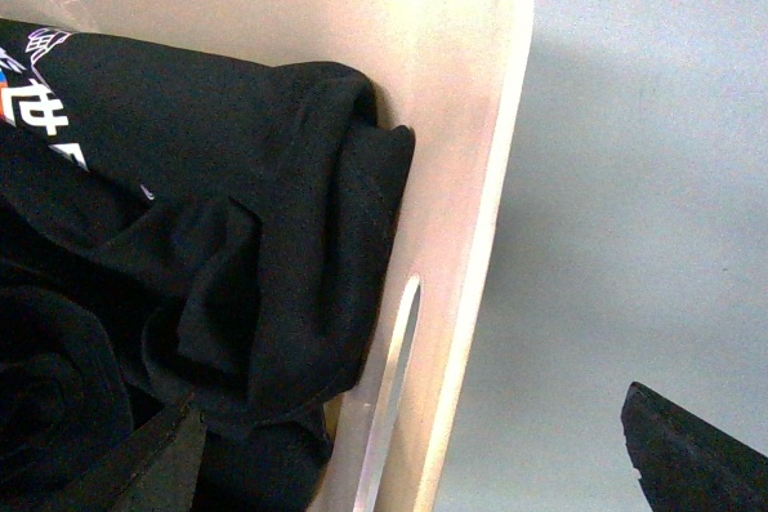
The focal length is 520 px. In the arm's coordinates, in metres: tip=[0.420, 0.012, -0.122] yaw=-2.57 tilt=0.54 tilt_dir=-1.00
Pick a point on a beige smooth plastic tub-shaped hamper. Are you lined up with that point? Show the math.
Beige smooth plastic tub-shaped hamper: pixel (387, 34)
Where the gripper would land: (397, 401)
Gap right in the image ≈ 0.001 m
Gap up in the image ≈ 0.109 m
Image right, in the arm's axes = (cos(yaw), sin(yaw)) = (cos(-2.57), sin(-2.57)) = (-0.841, -0.541)
Image up, in the arm's axes = (-sin(yaw), cos(yaw)) = (0.541, -0.841)
Move = gap right × image right + gap up × image up = 0.001 × (-0.841, -0.541) + 0.109 × (0.541, -0.841) = (0.058, -0.092) m
Target = tip + move = (0.420, 0.012) + (0.058, -0.092) = (0.478, -0.080) m
Length of the move = √(0.058² + (-0.092)²) = 0.109 m
Lined up (within 0.02 m)? 0.109 ≥ 0.02, so no
